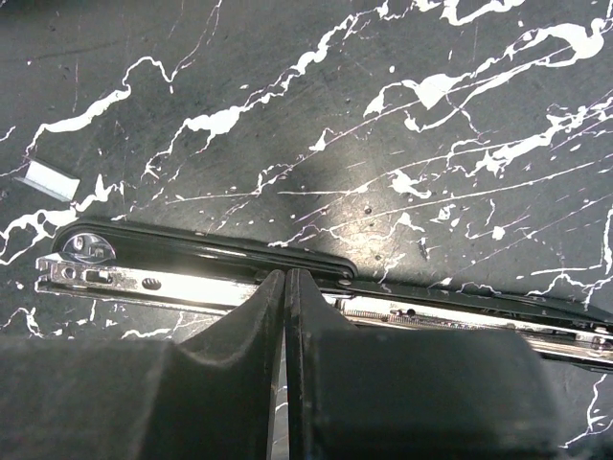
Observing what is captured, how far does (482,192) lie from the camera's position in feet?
0.630

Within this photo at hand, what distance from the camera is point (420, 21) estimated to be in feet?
0.601

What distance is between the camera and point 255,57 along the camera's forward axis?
0.186 m

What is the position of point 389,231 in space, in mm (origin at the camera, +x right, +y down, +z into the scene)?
(42, -1, 195)

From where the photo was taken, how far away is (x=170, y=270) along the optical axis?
18.0 cm

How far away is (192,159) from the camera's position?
192 mm

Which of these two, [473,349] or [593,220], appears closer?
[473,349]

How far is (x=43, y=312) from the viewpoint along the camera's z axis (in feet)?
0.665

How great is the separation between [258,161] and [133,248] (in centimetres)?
7.9

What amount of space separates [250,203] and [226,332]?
0.118m

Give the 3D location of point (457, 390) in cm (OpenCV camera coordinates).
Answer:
(1.2, 1.3, 3.1)

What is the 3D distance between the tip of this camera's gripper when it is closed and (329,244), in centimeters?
5.2

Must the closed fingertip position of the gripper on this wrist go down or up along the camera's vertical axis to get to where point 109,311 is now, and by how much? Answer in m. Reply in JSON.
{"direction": "down", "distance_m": 0.026}

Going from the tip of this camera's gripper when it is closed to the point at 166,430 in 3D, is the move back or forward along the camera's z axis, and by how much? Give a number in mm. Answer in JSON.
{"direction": "back", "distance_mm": 113}

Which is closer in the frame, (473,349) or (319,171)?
(473,349)

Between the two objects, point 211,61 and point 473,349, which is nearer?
point 473,349

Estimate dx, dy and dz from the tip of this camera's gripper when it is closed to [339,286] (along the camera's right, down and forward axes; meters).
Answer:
(0.024, 0.009, 0.038)

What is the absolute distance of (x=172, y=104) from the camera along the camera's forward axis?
7.45 inches

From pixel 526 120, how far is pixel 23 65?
0.837 ft

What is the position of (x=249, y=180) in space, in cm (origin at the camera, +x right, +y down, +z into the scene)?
(-2.9, -2.7, 19.3)

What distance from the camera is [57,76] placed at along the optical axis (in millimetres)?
189

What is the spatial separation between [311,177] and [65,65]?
0.136m

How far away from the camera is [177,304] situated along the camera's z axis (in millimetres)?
181

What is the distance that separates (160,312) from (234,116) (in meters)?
0.111

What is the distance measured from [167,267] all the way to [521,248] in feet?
0.595
